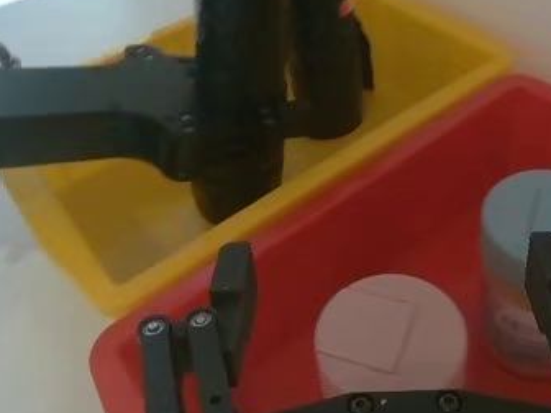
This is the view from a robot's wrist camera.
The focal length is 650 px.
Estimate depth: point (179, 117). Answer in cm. 28.6
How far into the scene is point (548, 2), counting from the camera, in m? 0.318
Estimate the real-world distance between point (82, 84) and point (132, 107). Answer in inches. 1.0
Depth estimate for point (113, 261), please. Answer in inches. 14.2
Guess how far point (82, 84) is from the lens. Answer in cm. 28.9
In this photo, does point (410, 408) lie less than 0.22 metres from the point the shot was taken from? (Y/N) Y
